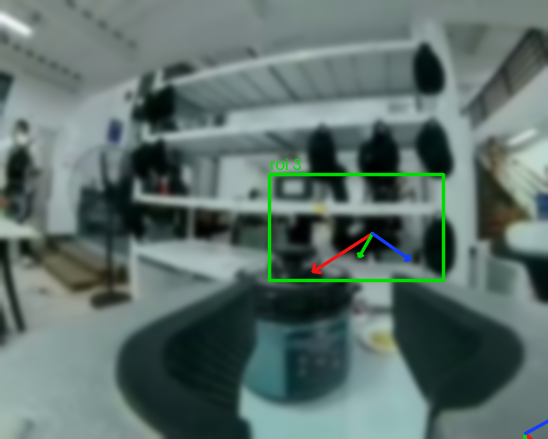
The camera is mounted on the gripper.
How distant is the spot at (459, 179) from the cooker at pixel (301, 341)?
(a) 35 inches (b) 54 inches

b

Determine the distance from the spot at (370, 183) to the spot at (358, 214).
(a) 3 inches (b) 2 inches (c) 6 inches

c

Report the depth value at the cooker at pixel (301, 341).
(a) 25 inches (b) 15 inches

b

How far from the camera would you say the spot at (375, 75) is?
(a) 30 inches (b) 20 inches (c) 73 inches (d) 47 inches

d

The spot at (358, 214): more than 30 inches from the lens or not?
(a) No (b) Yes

b

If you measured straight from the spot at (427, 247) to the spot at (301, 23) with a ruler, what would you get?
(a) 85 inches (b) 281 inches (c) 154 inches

a

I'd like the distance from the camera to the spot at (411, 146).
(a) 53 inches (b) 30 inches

a

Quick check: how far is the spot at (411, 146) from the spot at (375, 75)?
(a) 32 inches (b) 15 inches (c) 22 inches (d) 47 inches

c

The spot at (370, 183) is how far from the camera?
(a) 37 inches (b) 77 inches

a

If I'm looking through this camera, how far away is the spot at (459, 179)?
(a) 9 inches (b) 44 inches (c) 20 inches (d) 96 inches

b

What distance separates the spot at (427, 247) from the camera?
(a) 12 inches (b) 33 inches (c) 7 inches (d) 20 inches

b

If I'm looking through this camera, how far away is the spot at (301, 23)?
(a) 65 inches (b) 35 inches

a

